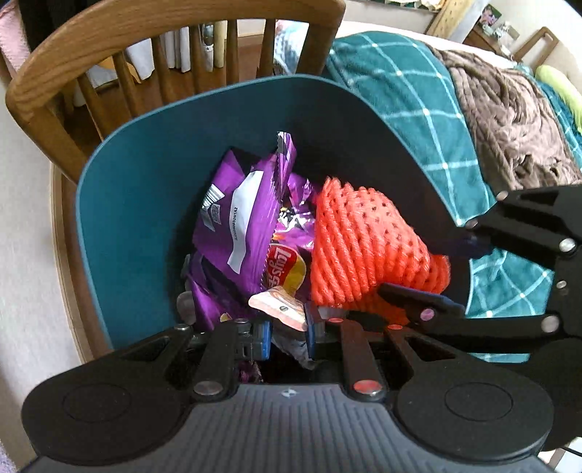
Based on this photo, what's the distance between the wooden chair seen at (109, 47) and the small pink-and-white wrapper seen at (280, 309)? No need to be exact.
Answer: 331mm.
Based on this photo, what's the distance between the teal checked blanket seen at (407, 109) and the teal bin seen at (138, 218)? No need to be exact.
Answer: 433mm.
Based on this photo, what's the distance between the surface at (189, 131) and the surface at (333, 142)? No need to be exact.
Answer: 125mm.
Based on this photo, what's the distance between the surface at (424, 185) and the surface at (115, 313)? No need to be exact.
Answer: 211mm.
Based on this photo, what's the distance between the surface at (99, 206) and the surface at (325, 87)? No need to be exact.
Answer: 187mm.
